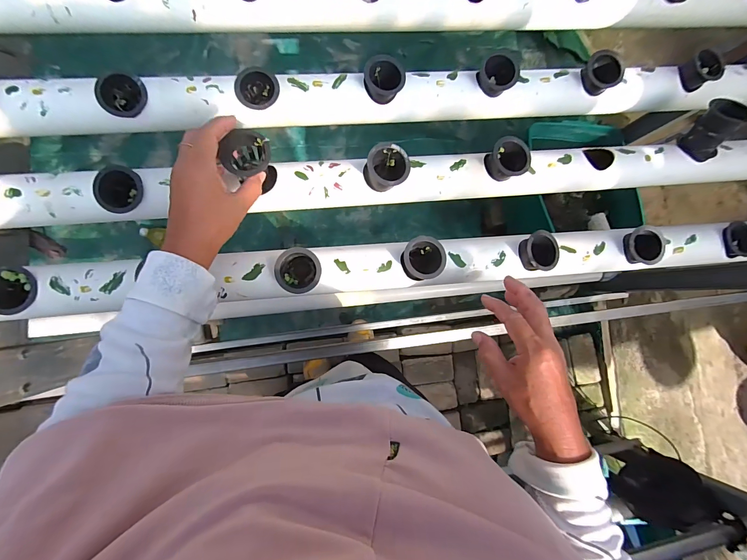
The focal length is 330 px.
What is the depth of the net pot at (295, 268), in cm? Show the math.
Edges: (273, 270), (321, 270)
True size ≈ 5.8 cm
Size in pixels = 321 − 273 = 48 px
Distance = focal length × true size ÷ size in pixels = 330 × 5.8 ÷ 48 = 39.9 cm
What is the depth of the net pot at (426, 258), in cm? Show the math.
Edges: (400, 258), (446, 258)
True size ≈ 5.8 cm
Size in pixels = 446 − 400 = 46 px
Distance = focal length × true size ÷ size in pixels = 330 × 5.8 ÷ 46 = 41.6 cm
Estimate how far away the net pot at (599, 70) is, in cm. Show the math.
Edges: (581, 82), (620, 61)
True size ≈ 6.1 cm
Size in pixels = √((620 − 581)² + (82 − 61)²) = 44 px
Distance = focal length × true size ÷ size in pixels = 330 × 6.1 ÷ 44 = 45.7 cm
